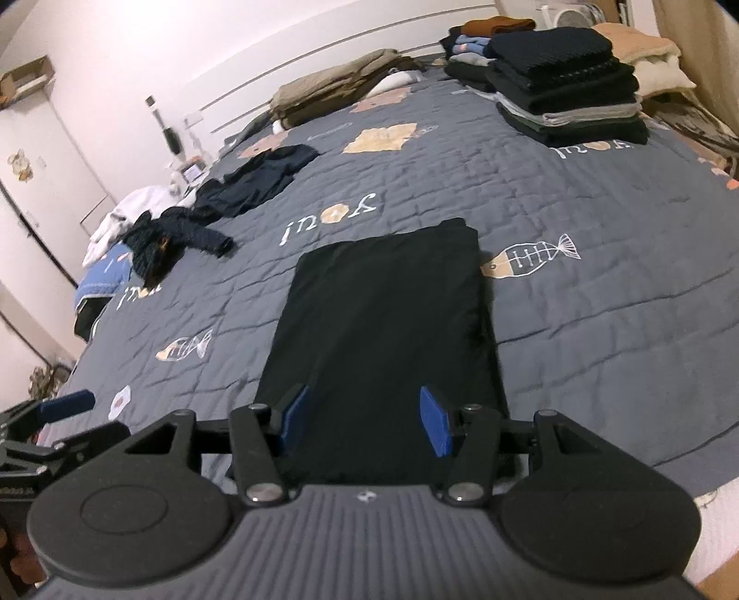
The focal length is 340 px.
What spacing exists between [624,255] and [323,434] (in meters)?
0.407

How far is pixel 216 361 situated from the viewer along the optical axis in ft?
1.605

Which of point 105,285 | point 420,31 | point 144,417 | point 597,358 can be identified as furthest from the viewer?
point 420,31

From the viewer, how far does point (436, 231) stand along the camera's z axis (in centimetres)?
44.2

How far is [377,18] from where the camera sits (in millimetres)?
1252

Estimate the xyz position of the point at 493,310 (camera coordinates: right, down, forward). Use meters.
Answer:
(0.143, -0.001, 0.370)

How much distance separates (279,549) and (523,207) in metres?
0.528

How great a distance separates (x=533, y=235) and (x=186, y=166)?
213.8 cm

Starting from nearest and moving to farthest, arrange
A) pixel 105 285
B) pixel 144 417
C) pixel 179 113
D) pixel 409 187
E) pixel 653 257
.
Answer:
pixel 653 257 → pixel 144 417 → pixel 409 187 → pixel 105 285 → pixel 179 113

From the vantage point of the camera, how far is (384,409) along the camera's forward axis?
0.308 metres

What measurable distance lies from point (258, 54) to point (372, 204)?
1511 millimetres

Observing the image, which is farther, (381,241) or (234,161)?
(234,161)

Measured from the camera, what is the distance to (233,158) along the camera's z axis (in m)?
1.436

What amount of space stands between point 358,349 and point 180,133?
218.1cm

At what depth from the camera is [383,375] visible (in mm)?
331

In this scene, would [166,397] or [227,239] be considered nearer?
[166,397]

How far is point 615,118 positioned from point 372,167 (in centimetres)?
57.3

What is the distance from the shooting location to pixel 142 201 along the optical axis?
118.3 centimetres

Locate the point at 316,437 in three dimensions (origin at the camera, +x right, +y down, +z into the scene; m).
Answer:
(-0.049, 0.122, 0.315)

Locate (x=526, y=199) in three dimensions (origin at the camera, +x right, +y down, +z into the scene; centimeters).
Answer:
(24.9, -17.5, 47.6)

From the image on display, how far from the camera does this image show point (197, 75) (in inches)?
58.17

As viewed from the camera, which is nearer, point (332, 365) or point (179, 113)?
point (332, 365)

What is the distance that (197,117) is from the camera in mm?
1671
